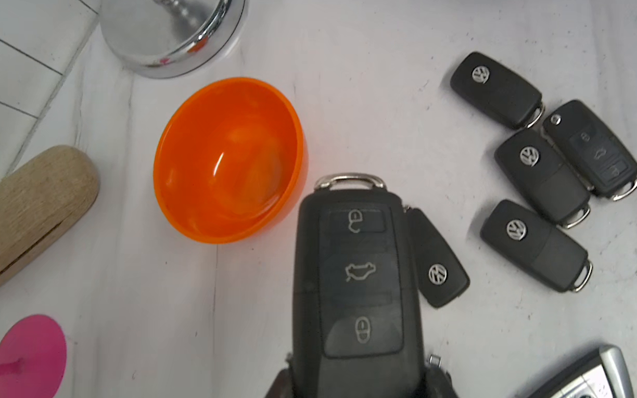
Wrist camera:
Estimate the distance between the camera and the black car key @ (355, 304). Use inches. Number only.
3.3
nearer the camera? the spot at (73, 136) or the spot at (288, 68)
spot at (288, 68)
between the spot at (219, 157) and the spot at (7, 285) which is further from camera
spot at (7, 285)
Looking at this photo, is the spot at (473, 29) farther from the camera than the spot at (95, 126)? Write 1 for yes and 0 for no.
0
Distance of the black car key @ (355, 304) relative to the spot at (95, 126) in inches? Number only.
14.3
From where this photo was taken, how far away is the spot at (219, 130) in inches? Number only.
11.3
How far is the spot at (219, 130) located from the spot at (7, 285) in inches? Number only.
9.5
